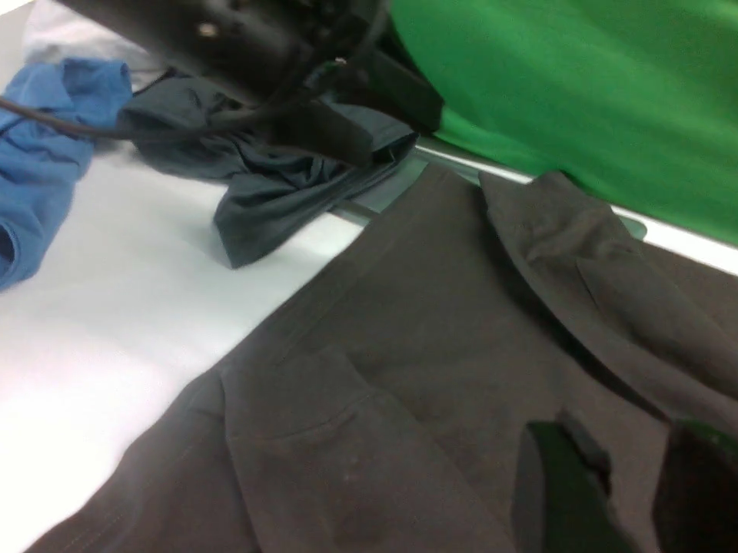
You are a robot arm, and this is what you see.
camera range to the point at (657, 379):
43cm
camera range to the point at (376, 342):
48cm
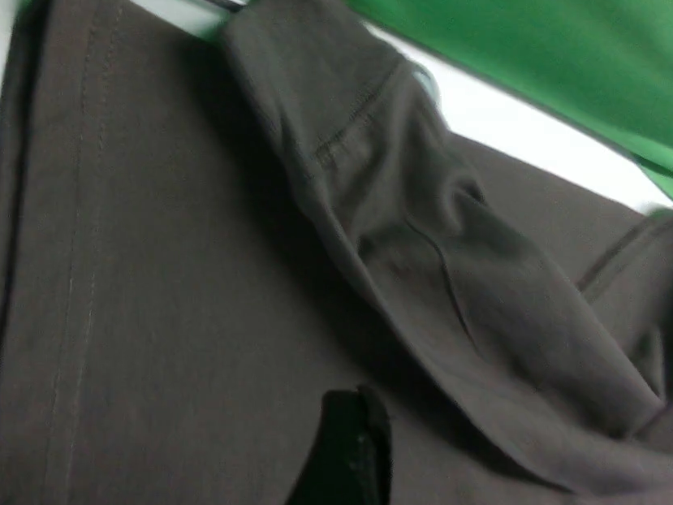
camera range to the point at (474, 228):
30cm
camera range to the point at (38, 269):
19cm
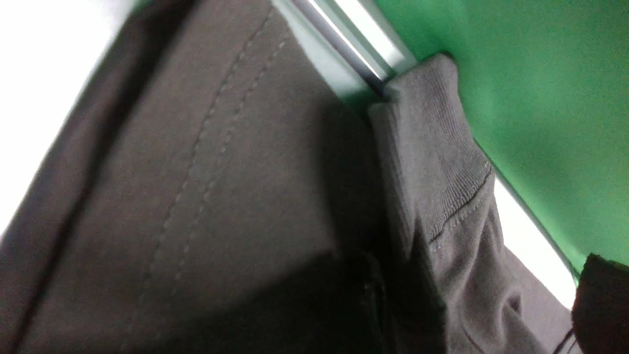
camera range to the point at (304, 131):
12cm
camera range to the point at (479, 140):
21cm
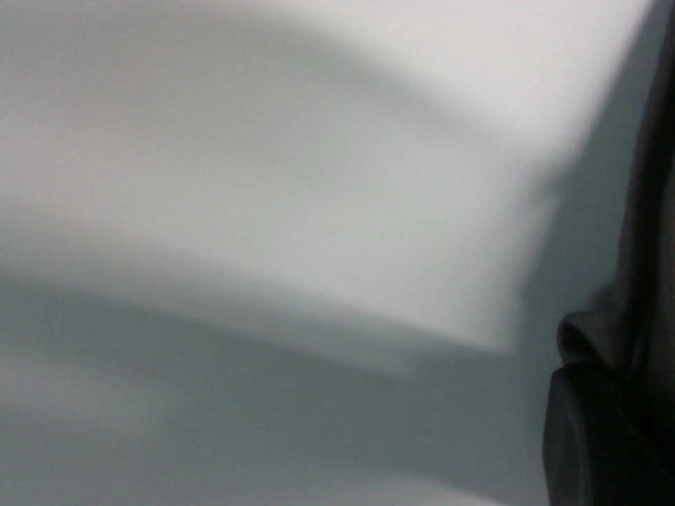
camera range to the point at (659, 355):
12cm
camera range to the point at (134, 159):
9cm
